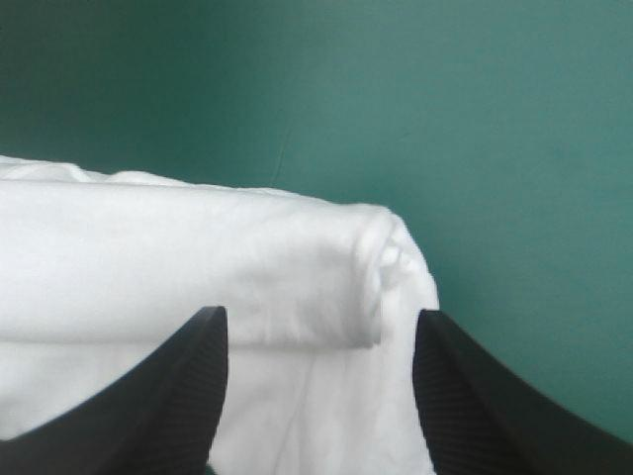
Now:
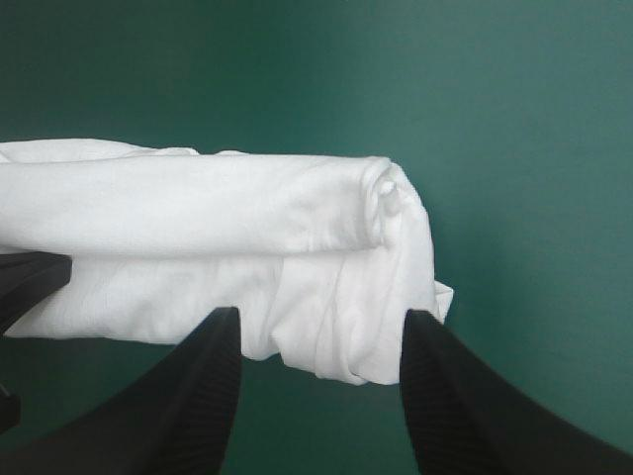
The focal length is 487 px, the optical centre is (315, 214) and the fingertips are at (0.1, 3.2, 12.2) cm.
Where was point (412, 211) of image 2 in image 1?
[417, 283]
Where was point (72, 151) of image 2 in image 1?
out of view
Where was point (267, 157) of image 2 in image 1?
[196, 193]
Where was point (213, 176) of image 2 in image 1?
[111, 220]
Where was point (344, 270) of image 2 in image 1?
[316, 367]
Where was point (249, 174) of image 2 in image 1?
[169, 221]
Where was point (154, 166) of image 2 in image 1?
[11, 199]
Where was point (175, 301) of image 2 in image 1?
[56, 395]
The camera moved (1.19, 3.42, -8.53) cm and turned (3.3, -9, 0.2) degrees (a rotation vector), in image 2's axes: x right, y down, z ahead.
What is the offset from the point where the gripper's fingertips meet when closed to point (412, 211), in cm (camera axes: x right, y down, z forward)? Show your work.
Same point in image 1: (417, 283)
Lens distortion: small
Corrected for the turn = (417, 283) rotated by (-3.3, 9, -0.2) degrees = (502, 315)
Parallax in y = 315 - 211 = 104 px
Pixels from centre = 315 - 214 = 101 px
Depth = (focal length * move down - pixels from centre * move ahead) / parallax = (487 * 3.42 - 101 * (-8.53)) / 104 = (1665.54 - (-861.53)) / 104 = 2527.07 / 104 = 24.3 cm
Right of the camera = (x - centre x) * depth / focal length = (412 - 315) * 24.3 / 487 = 4.8 cm
Down from the camera = (y - centre y) * depth / focal length = (211 - 214) * 24.3 / 487 = -0.1 cm
Offset = (right, down, depth) - fingertips = (4.8, -0.1, 24.3) - (0.1, 3.2, 12.2) = (4.7, -3.3, 12.1) cm
Is that point where the fingertips would close? no
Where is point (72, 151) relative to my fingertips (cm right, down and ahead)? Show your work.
Same point in image 1: out of view, so can't triangulate
Depth ~ 31.9 cm
Right of the camera ~ -15.7 cm
Down from the camera ~ -4.1 cm
Offset = (right, down, depth) - fingertips = (-15.7, -4.1, 31.9) - (0.1, 3.2, 12.2) = (-15.8, -7.3, 19.7) cm
Is that point where the fingertips would close? no
